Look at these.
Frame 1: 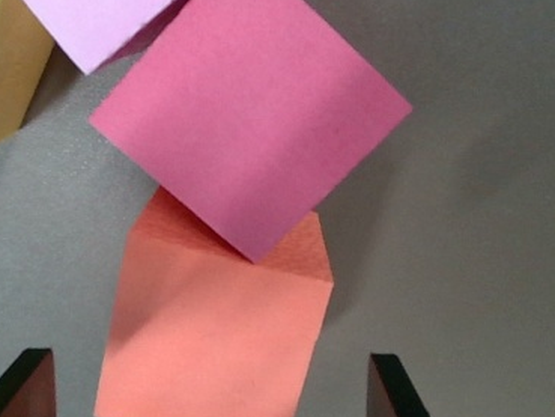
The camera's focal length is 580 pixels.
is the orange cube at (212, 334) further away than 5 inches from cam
yes
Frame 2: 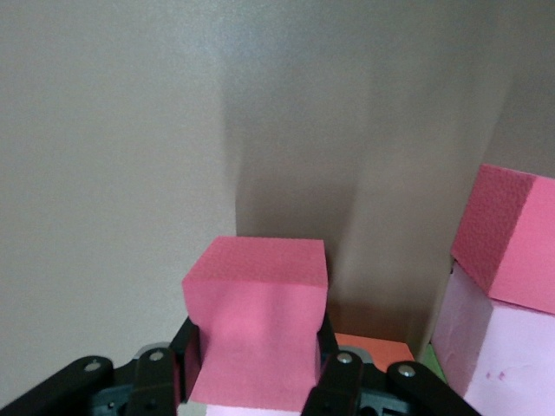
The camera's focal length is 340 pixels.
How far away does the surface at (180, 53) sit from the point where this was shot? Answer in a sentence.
In this image, the depth of the surface at (180, 53) is roughly 7.4 inches.
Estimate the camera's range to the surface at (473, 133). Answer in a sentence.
The estimated depth of the surface at (473, 133) from the camera is 7.6 inches.
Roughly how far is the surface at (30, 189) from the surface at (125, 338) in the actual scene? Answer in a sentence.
The actual distance between the surface at (30, 189) and the surface at (125, 338) is close to 4.7 inches.
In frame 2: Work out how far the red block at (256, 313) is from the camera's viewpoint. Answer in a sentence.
The picture puts the red block at (256, 313) at a depth of 5.2 inches.
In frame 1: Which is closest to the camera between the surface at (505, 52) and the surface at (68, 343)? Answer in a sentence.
Between the surface at (68, 343) and the surface at (505, 52), the nearer to the camera turns out to be the surface at (505, 52).
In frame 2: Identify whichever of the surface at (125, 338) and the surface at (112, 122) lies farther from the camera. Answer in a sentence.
Checking the surface at (125, 338) against the surface at (112, 122), the farther from the camera turns out to be the surface at (125, 338).
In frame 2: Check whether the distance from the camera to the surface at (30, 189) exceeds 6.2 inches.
yes
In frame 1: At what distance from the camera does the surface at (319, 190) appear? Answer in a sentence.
The camera is separated from the surface at (319, 190) by 6.1 inches.
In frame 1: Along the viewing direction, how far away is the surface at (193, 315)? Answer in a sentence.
The scene depth at the surface at (193, 315) is 6.6 inches.
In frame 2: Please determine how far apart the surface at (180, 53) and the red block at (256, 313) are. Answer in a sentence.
Measured in 3D, the distance from the surface at (180, 53) to the red block at (256, 313) is 5.8 inches.
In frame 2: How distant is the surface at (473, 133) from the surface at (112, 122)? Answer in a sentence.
As the crow flies, the surface at (112, 122) to the surface at (473, 133) is 8.3 inches.
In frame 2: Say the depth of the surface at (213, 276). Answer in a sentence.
Measured from the camera, the surface at (213, 276) is 5.3 inches away.
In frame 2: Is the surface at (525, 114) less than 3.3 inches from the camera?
no
